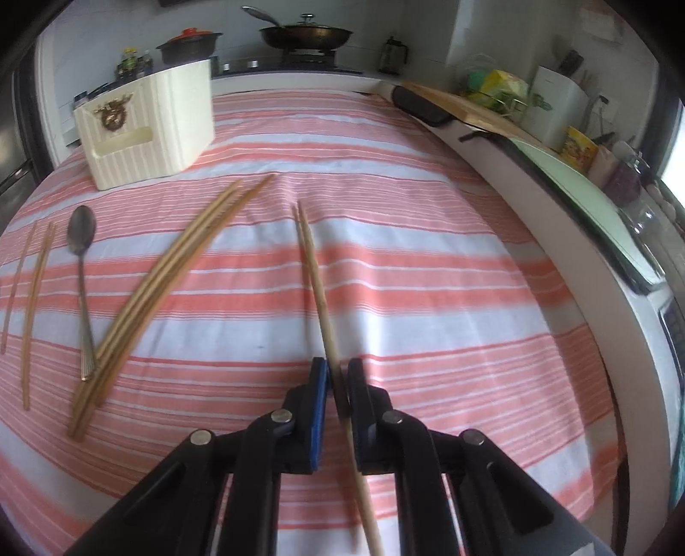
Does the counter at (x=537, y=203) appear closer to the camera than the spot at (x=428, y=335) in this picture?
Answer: No
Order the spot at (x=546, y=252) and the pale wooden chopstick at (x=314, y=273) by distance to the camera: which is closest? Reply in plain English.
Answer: The nearer to the camera, of the spot at (x=546, y=252) and the pale wooden chopstick at (x=314, y=273), is the pale wooden chopstick at (x=314, y=273).
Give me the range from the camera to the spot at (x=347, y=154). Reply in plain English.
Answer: Looking through the camera, the spot at (x=347, y=154) is about 27.2 centimeters away.
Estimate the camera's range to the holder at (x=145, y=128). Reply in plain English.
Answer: Seen from the camera, the holder at (x=145, y=128) lies at a depth of 17.2 centimeters.
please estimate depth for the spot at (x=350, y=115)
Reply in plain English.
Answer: The range from the camera to the spot at (x=350, y=115) is 38.1 centimeters.
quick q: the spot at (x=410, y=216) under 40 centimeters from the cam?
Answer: Yes
